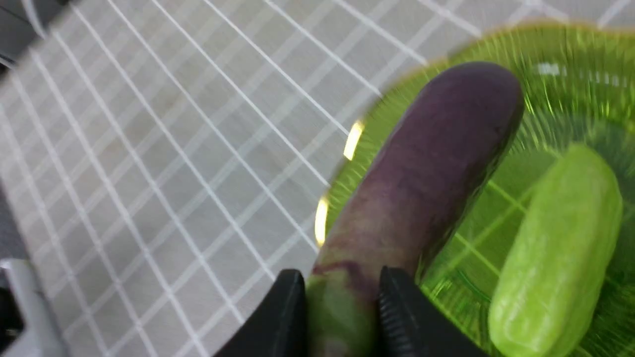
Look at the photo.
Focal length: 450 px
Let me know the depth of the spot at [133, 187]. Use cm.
Approx. 40cm
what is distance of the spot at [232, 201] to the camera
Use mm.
Approx. 352mm
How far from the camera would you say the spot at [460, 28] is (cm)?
Approx. 33cm
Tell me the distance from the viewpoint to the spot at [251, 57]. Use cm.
Approx. 39cm
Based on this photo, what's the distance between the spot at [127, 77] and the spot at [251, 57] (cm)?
Approx. 14cm
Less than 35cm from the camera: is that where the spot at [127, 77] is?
No
